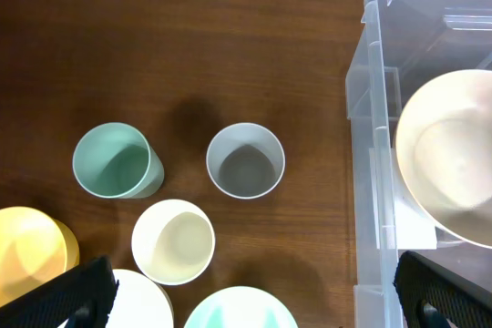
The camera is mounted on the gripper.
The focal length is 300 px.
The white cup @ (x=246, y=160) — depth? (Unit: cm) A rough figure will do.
38
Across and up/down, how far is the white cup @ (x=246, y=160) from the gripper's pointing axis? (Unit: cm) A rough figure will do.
2 to the left / 9 down
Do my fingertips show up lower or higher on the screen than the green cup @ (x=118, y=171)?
Lower.
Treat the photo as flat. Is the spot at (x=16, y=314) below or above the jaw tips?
Below.
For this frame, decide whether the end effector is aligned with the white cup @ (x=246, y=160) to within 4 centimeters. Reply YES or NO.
NO.
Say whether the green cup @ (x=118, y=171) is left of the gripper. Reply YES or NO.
YES.
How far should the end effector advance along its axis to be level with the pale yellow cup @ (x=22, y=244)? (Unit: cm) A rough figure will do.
20
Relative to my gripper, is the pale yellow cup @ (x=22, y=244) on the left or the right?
left
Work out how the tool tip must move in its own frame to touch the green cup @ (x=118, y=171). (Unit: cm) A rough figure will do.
17 to the left / 9 down / 25 forward
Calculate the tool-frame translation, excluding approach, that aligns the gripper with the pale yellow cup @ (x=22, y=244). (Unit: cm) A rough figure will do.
28 to the left / 17 down
